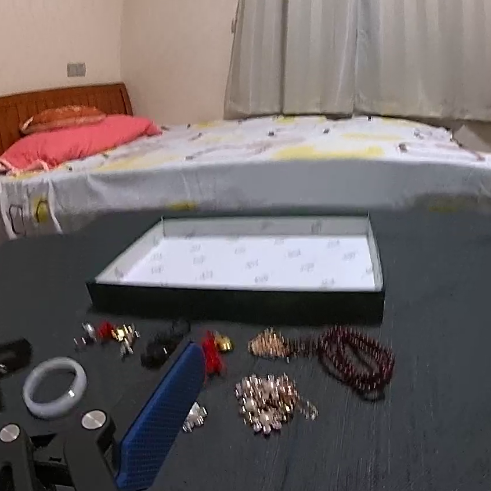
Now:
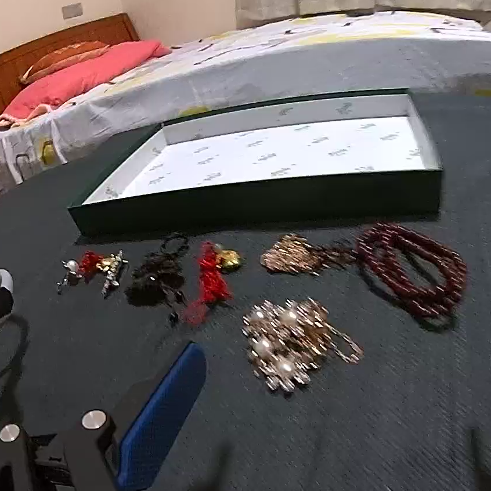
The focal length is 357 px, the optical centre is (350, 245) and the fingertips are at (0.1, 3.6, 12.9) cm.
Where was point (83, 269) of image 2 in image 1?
[101, 335]
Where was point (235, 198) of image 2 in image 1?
[228, 298]
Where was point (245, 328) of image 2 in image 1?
[236, 391]
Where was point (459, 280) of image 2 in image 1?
[388, 368]
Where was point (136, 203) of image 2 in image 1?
[148, 289]
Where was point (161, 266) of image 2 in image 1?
[170, 342]
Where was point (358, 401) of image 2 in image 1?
[314, 442]
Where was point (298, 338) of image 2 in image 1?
[275, 400]
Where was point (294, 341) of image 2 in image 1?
[272, 402]
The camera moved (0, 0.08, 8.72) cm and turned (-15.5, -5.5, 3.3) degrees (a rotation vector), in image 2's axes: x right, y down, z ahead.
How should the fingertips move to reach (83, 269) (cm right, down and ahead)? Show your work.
Same point in image 1: (101, 335)
Lens distortion: significant, but it mostly cancels in the depth
Corrected for the turn = (101, 335) rotated by (15.5, 5.5, -3.3) degrees = (158, 246)
Shift in x = 158 − 83 = 75 px
Pixels from centre = 158 − 350 = -192 px
Depth = (focal length × move right − pixels from centre × move ahead) / shift = (357 × 0 − (-192) × 8.72) / 75 = (0 − (-1674.24)) / 75 = 1674.24 / 75 = 22.3 cm
Right of the camera ≈ -21.1 cm
Down from the camera ≈ 1.9 cm
Offset = (right, down, depth) − fingertips = (-21.1, 1.9, 22.3) − (0.1, 3.6, 12.9) = (-21.2, -1.7, 9.4) cm
Between the fingers? no
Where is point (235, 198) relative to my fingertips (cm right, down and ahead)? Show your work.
Same point in image 1: (228, 298)
Lens distortion: small
Corrected for the turn = (228, 298) rotated by (15.5, 5.5, -3.3) degrees = (266, 206)
Shift in x = 266 − 235 = 31 px
Pixels from centre = 266 − 350 = -84 px
Depth = (focal length × move right − pixels from centre × move ahead) / shift = (357 × 0 − (-84) × 8.72) / 31 = (0 − (-732.48)) / 31 = 732.48 / 31 = 23.6 cm
Right of the camera ≈ -7.9 cm
Down from the camera ≈ -3.2 cm
Offset = (right, down, depth) − fingertips = (-7.9, -3.2, 23.6) − (0.1, 3.6, 12.9) = (-8.0, -6.8, 10.7) cm
Between the fingers? no
